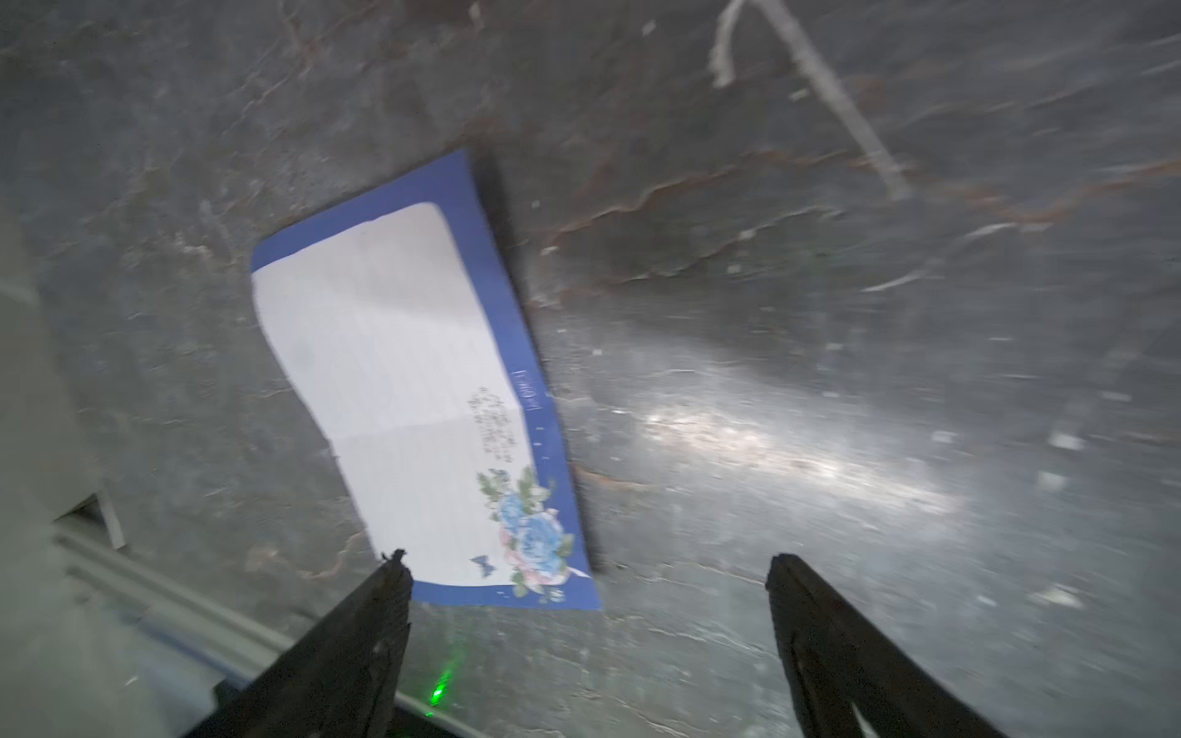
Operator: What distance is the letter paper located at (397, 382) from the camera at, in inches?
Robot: It's roughly 6.8 inches from the lens.
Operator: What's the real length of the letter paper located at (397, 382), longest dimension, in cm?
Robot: I'd say 17.3 centimetres.
